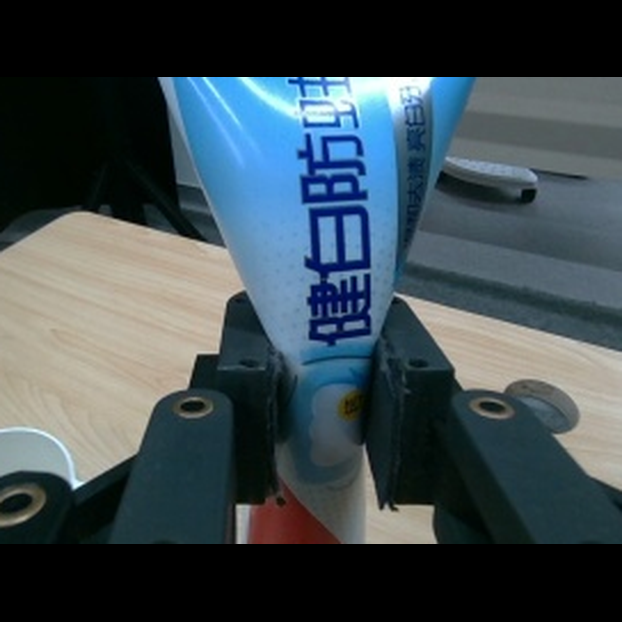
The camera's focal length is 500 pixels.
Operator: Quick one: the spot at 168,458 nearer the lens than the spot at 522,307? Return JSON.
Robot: {"answer": true}
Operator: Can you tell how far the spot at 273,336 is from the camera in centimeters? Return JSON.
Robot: {"answer_cm": 8.4}
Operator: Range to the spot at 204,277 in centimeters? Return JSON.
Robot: {"answer_cm": 49.2}
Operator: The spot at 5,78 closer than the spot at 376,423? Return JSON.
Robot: {"answer": false}
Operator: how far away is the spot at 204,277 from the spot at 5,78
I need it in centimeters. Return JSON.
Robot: {"answer_cm": 127.9}
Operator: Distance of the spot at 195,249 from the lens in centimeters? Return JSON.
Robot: {"answer_cm": 53.2}
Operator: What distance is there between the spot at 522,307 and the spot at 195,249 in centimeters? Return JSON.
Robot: {"answer_cm": 113.3}
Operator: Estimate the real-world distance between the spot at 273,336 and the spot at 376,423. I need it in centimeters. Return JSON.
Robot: {"answer_cm": 2.3}
